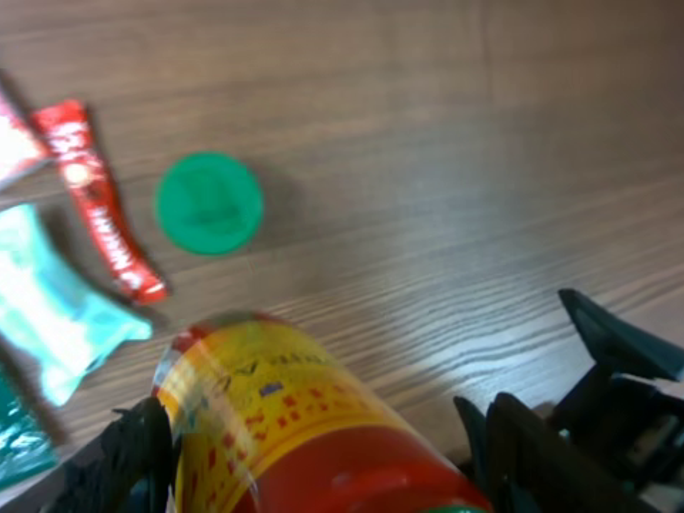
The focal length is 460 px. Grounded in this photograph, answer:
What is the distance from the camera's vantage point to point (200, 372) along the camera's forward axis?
0.379ft

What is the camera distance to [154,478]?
0.069 m

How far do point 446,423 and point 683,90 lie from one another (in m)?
0.485

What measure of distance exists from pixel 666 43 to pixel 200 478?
67.3cm

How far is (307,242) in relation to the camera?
1.314 ft

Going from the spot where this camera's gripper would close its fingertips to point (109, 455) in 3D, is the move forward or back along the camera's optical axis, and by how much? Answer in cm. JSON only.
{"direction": "back", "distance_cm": 2.8}

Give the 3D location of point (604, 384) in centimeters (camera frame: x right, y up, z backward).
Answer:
(16.7, -8.1, -29.3)

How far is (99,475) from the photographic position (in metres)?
0.064

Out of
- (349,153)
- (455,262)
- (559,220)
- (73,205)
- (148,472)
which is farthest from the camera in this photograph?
(559,220)

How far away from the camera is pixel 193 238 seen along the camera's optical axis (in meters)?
0.286

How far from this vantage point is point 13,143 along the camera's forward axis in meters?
0.298

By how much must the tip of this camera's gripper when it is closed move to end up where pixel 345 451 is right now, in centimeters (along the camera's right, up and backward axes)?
(0.2, 0.1, 1.6)

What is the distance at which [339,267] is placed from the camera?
0.413 m

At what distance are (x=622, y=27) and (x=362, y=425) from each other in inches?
23.46

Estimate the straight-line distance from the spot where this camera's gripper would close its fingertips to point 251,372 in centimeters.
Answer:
2.3

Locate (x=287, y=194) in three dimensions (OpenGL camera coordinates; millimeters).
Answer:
(-47, 52, -391)

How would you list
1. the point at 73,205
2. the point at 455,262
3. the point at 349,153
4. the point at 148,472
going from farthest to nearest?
the point at 455,262 > the point at 349,153 > the point at 73,205 > the point at 148,472

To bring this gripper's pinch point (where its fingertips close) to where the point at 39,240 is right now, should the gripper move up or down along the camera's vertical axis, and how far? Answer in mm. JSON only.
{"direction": "up", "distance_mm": 45}

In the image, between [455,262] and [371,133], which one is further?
[455,262]

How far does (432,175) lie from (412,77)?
3.61 inches

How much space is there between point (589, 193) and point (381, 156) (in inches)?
10.04

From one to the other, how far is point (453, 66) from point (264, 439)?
1.416 feet

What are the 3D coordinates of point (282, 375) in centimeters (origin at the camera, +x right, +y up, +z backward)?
(-1.3, -2.7, -10.3)

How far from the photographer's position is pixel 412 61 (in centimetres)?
42.4

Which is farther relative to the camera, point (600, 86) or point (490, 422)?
point (600, 86)

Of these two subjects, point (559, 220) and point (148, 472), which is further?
point (559, 220)

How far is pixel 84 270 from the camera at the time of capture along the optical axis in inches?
13.44
